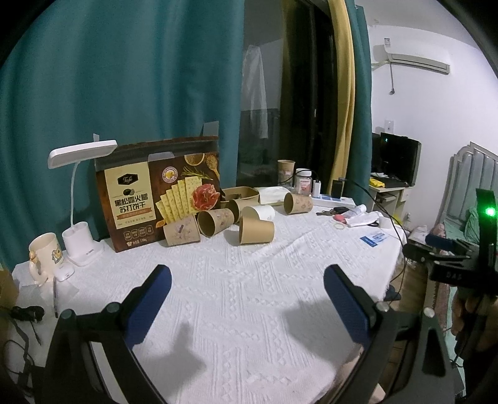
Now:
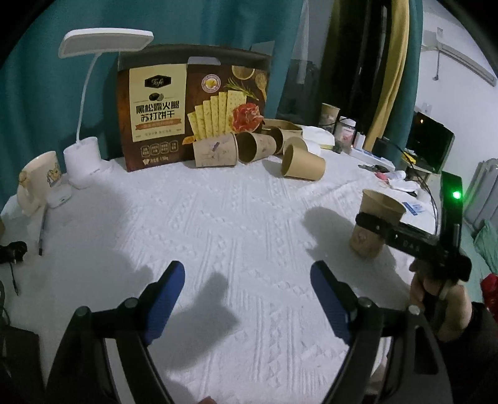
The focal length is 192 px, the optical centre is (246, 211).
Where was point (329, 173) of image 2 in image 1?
[284, 231]
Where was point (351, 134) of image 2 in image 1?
[308, 183]
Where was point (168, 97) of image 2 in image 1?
[138, 191]
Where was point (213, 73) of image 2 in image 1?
[170, 165]
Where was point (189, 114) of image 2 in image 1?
[157, 203]
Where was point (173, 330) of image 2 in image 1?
[157, 364]
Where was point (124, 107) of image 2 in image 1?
[106, 202]
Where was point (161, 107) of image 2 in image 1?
[133, 200]
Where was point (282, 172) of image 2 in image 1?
[239, 240]
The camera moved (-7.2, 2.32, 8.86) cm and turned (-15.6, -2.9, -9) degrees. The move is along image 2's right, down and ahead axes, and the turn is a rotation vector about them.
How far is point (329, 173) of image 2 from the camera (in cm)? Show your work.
In image 1: (284, 231)
Lens distortion: too large to triangulate
Depth ≈ 44.5 cm
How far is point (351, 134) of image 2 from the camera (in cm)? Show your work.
In image 1: (308, 183)
Lens distortion: too large to triangulate
Depth ≈ 60.2 cm
